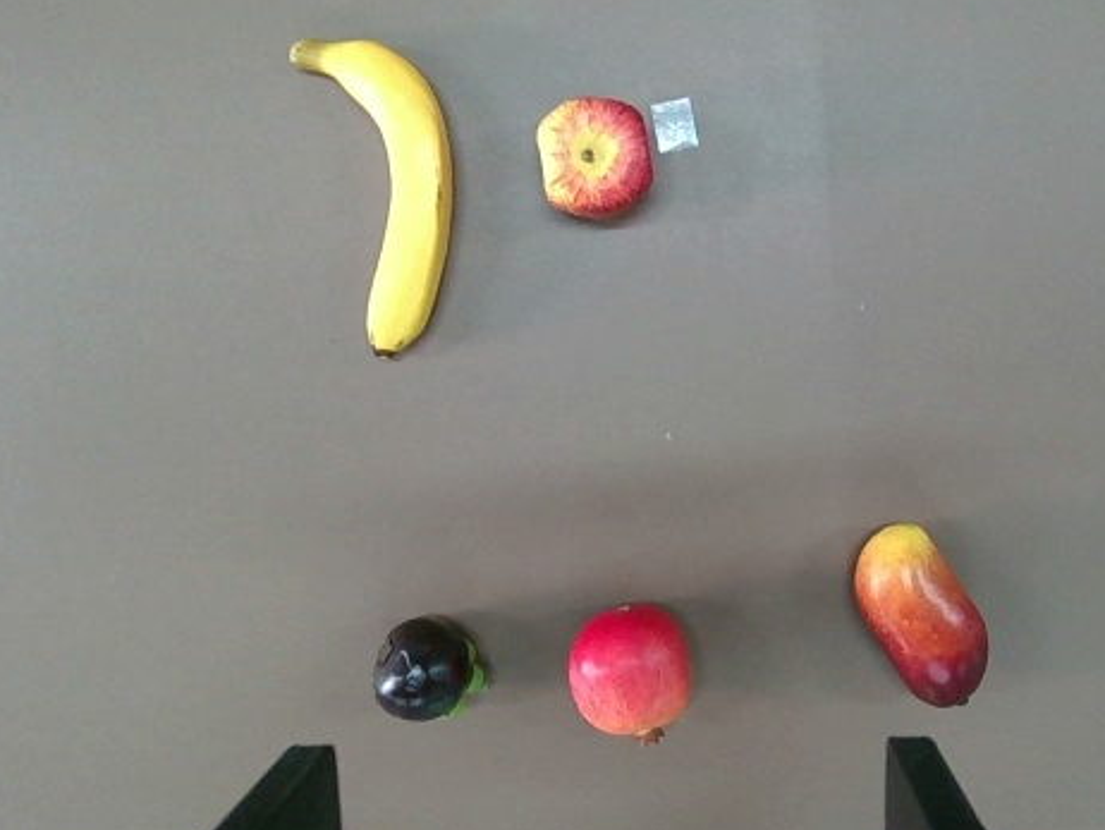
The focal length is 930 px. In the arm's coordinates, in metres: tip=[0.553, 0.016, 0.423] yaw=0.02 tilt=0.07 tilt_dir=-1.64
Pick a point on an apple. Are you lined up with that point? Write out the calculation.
Apple: pixel (591, 139)
Where the gripper would land: (665, 402)
Offset right in the picture: about -0.036 m
Offset up in the picture: about 0.155 m
Picture right, in the arm's axes = (cos(yaw), sin(yaw)) = (cos(0.02), sin(0.02)) = (1.000, 0.020)
Picture up, in the arm's axes = (-sin(yaw), cos(yaw)) = (-0.020, 1.000)
Move = offset right * picture right + offset up * picture up = -0.036 * (1.000, 0.020) + 0.155 * (-0.020, 1.000) = (-0.039, 0.154) m
New position = tip + move = (0.553, 0.016) + (-0.039, 0.154) = (0.514, 0.170) m
Distance to move = sqrt((-0.039)^2 + 0.154^2) = 0.159 m
Lined up (within 0.02 m)? 0.159 >= 0.02, so no
